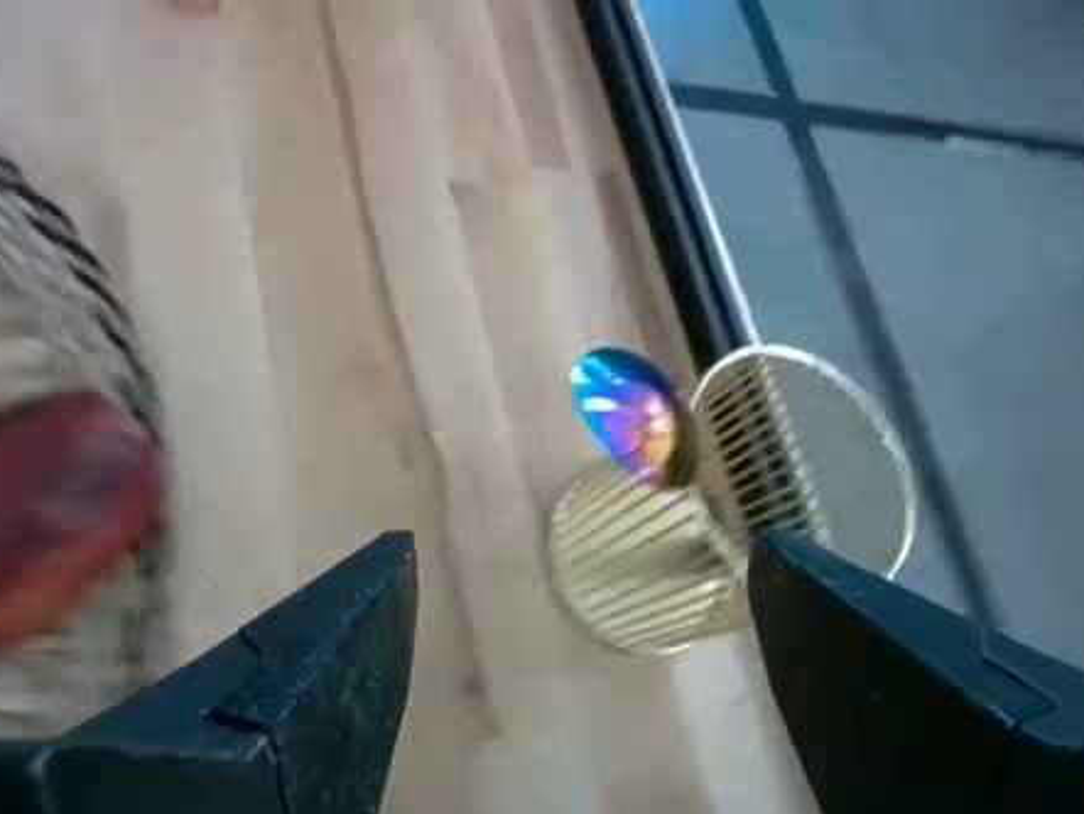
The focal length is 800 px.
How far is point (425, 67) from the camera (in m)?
0.38
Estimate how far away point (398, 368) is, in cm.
31.2
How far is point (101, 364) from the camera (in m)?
0.27
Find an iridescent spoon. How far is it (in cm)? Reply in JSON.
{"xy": [633, 408], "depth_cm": 19.4}
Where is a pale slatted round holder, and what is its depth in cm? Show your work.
Position in the image: (803, 464)
Endpoints: (553, 556), (893, 434)
Apparent size = sqrt((893 - 553)^2 + (556 - 434)^2) = 361 px
Real size: about 12.5 cm
Distance = focal length * real size / apparent size = 800 * 12.5 / 361 = 27.7 cm
